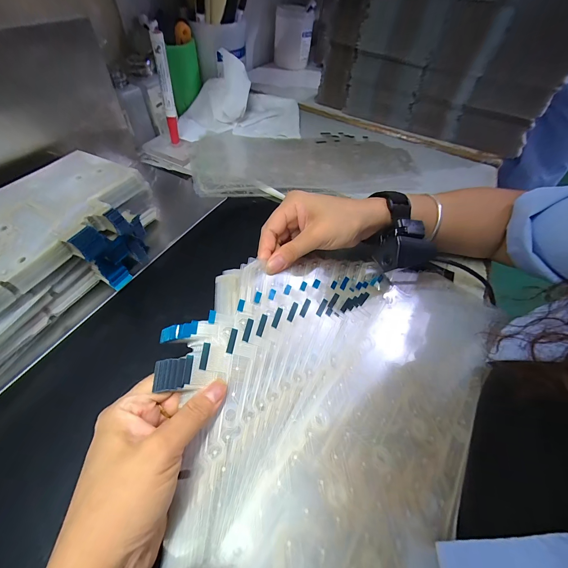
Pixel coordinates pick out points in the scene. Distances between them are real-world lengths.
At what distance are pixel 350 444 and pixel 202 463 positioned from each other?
10.8cm

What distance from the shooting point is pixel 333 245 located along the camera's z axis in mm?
261

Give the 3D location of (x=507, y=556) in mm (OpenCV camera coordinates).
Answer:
(120, 146, 144)

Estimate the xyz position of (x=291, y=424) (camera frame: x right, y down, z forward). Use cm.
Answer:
(0.6, 10.8, 20.6)

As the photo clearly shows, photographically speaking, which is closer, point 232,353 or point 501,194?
point 232,353

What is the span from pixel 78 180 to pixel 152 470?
30.1 centimetres

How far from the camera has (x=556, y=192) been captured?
26.9 cm

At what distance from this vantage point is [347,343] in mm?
253

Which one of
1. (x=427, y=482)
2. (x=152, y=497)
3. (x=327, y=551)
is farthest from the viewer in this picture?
(x=427, y=482)

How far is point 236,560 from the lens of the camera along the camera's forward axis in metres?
0.159

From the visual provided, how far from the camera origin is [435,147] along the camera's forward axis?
52.9 centimetres

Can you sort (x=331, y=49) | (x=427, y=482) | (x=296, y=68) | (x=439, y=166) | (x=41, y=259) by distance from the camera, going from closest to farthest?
(x=427, y=482) < (x=41, y=259) < (x=439, y=166) < (x=331, y=49) < (x=296, y=68)

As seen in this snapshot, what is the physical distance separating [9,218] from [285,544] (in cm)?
35.0

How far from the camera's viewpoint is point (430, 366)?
0.258m

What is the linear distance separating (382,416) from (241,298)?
154 millimetres

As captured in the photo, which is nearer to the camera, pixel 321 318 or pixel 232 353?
pixel 232 353

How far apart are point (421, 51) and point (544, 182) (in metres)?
0.730

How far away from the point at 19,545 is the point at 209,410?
0.501 ft

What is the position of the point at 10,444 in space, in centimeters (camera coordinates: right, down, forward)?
(-21.7, 12.7, 21.3)

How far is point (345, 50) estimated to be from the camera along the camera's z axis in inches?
21.59

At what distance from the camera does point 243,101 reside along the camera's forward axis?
512 mm

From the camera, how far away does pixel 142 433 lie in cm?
16.7

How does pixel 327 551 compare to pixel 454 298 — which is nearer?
pixel 327 551
